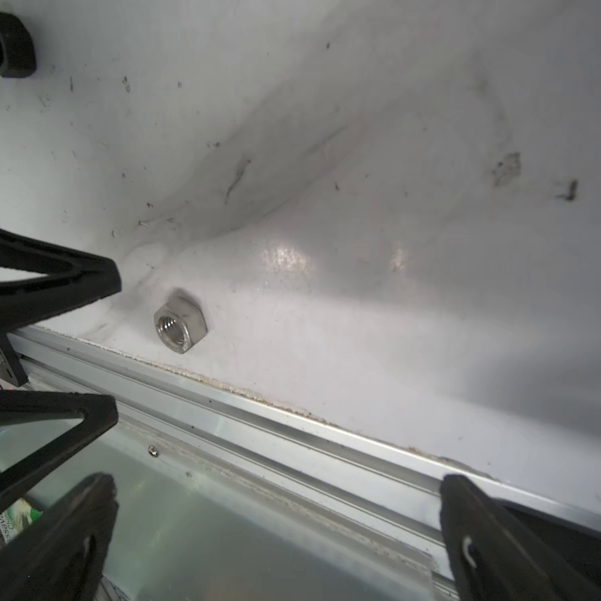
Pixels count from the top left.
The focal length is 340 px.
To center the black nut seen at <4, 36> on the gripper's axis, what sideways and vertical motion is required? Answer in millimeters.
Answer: Shift 120mm left and 119mm up.
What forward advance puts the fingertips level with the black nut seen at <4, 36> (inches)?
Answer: It's 4.5in.
